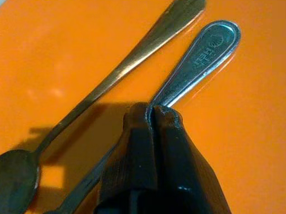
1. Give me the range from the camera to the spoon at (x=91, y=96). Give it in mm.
123 mm.
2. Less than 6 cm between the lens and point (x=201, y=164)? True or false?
False.
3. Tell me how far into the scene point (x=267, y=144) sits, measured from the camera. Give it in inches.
3.6 in.
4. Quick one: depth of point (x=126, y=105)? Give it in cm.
11.8 cm.
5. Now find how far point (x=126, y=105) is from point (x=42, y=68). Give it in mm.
66 mm.
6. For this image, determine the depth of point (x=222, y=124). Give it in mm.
101 mm.
